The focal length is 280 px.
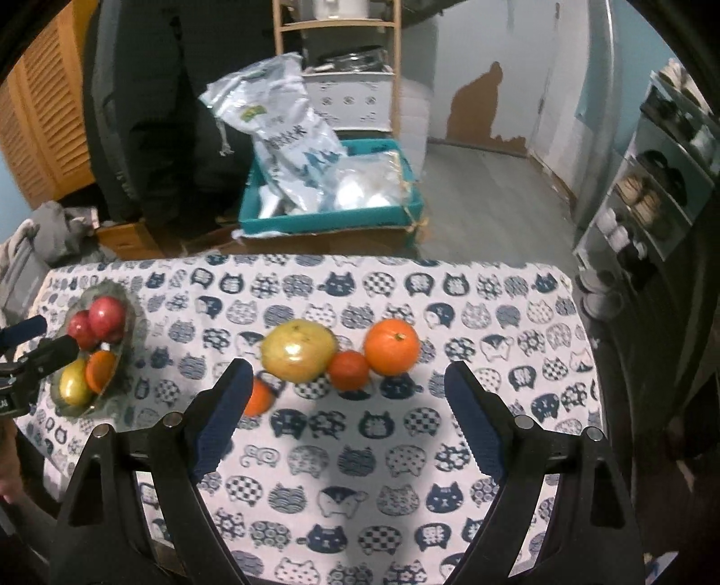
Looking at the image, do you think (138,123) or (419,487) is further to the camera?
(138,123)

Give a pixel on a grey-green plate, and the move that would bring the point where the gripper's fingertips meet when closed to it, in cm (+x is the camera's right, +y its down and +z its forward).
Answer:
(131,310), offset (-33.4, -0.7, 20.1)

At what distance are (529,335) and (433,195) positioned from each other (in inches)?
35.91

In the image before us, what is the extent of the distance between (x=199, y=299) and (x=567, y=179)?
68.88 inches

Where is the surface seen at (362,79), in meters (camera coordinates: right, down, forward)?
(0.033, -0.499, 0.515)

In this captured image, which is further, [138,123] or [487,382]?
[138,123]

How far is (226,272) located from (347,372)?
229mm

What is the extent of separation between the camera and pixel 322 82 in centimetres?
52.4

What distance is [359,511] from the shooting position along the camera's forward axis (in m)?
0.21

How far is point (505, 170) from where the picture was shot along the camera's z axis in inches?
48.97

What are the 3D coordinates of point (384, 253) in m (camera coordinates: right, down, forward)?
(0.077, -0.080, 0.574)

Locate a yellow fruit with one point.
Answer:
(74,386)

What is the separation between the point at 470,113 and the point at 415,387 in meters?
1.56

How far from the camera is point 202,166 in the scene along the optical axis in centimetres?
55.8

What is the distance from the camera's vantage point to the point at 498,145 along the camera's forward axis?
1.35 m

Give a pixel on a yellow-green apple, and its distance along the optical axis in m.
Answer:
(297, 350), 0.263 m

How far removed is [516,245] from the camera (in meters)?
0.91

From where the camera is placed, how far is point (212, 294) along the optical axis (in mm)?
357

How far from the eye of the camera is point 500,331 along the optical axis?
322 millimetres

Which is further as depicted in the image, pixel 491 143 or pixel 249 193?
pixel 491 143

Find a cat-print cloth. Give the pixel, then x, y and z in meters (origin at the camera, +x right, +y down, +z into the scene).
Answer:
[360,472], at (0.012, 0.187, 0.242)
